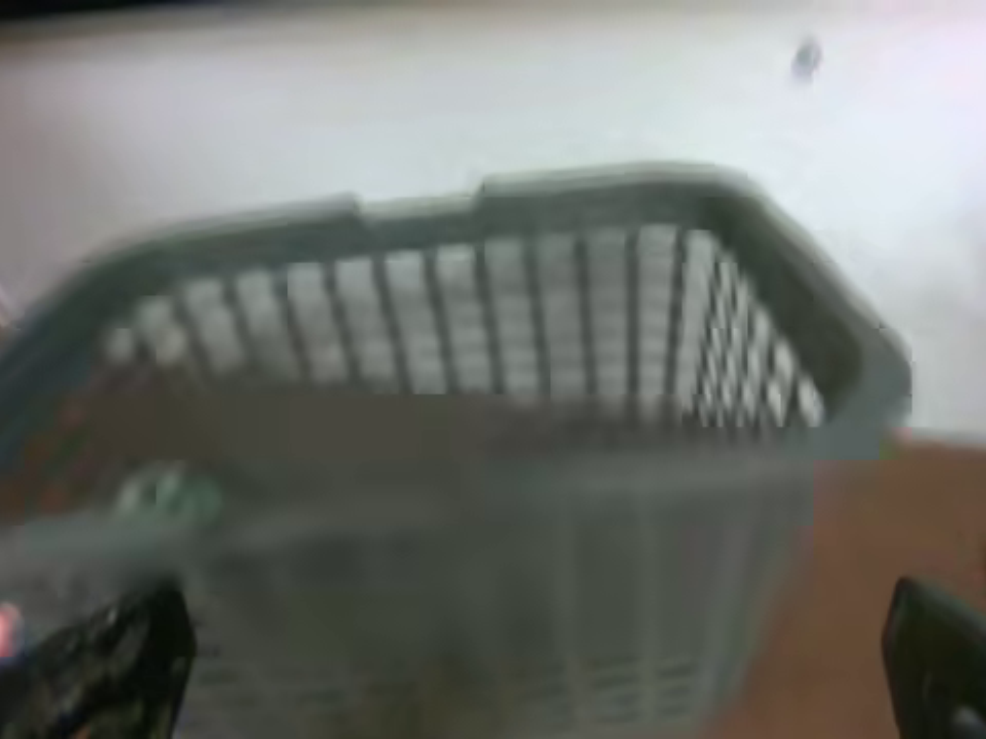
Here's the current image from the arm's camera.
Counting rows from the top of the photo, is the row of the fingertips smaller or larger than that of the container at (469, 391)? larger
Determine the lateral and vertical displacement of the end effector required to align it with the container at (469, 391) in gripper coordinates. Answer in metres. left by 0.064 m; down by 0.169 m
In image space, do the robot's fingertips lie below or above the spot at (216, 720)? above
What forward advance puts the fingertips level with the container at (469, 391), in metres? roughly 0.408 m
